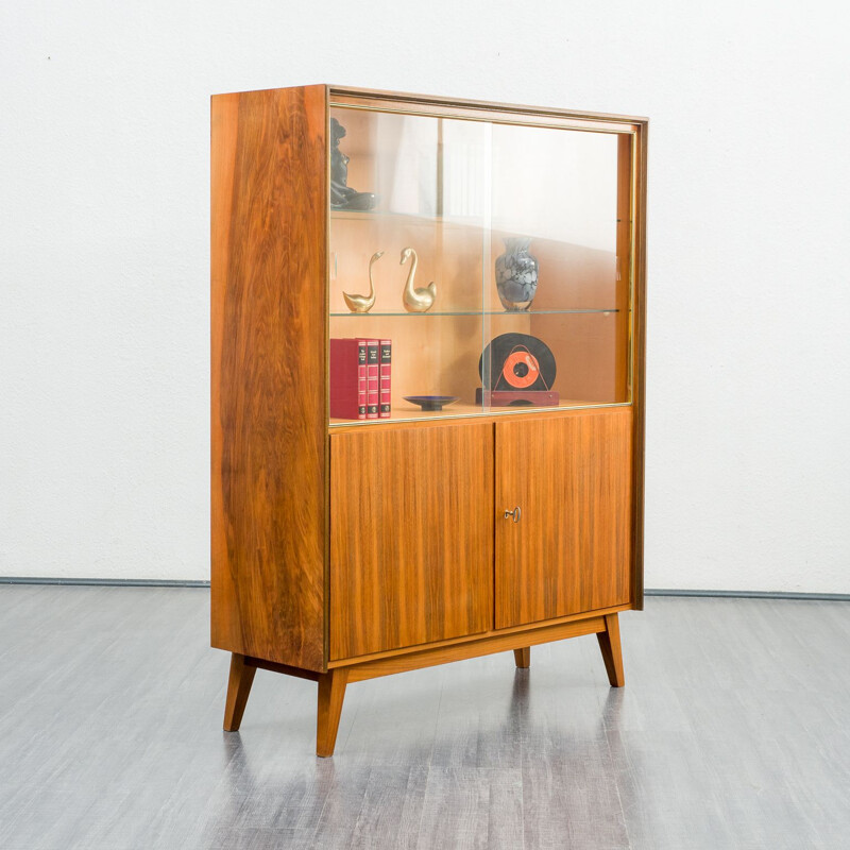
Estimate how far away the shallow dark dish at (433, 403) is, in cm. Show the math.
Opposite edges: (404, 399), (457, 399)
True span ~ 14.4 cm
Span in pixels = 457 - 404 = 53 px
Focal length ~ 1110 px
Depth = focal length * true span / span in pixels = 1110 * 14.4 / 53 = 301.6 cm
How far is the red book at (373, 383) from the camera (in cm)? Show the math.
Opposite edges: (373, 339), (373, 418)
True span ~ 20.6 cm
Span in pixels = 418 - 339 = 79 px
Depth = focal length * true span / span in pixels = 1110 * 20.6 / 79 = 289.4 cm
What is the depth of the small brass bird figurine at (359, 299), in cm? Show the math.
Opposite edges: (383, 253), (344, 302)
True span ~ 16.4 cm
Span in pixels = sqrt((383 - 344)**2 + (302 - 253)**2) = 63 px
Depth = focal length * true span / span in pixels = 1110 * 16.4 / 63 = 289.0 cm
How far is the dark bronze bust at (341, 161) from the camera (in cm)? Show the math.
Opposite edges: (337, 119), (336, 210)
True span ~ 22.8 cm
Span in pixels = sqrt((337 - 336)**2 + (210 - 119)**2) = 91 px
Depth = focal length * true span / span in pixels = 1110 * 22.8 / 91 = 278.1 cm
